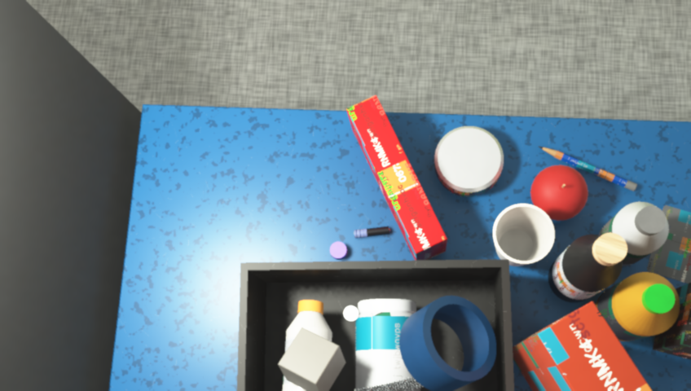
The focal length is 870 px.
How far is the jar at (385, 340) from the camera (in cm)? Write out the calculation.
Actual size ~ 9.5 cm
Edges: (385, 299), (385, 383)
Size in pixels = 383 - 299 = 84 px
Distance = focal length * actual size / size in pixels = 870 * 9.5 / 84 = 98.4 cm
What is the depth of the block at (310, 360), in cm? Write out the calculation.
Actual size ~ 6.1 cm
Edges: (289, 348), (335, 376)
Size in pixels = sqrt((335 - 289)**2 + (376 - 348)**2) = 54 px
Distance = focal length * actual size / size in pixels = 870 * 6.1 / 54 = 98.3 cm
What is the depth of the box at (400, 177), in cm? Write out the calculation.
Actual size ~ 4.4 cm
Edges: (380, 187), (413, 171)
Size in pixels = sqrt((413 - 380)**2 + (187 - 171)**2) = 37 px
Distance = focal length * actual size / size in pixels = 870 * 4.4 / 37 = 103.5 cm
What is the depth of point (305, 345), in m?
0.943
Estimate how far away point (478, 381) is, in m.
1.047
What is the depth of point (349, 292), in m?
1.085
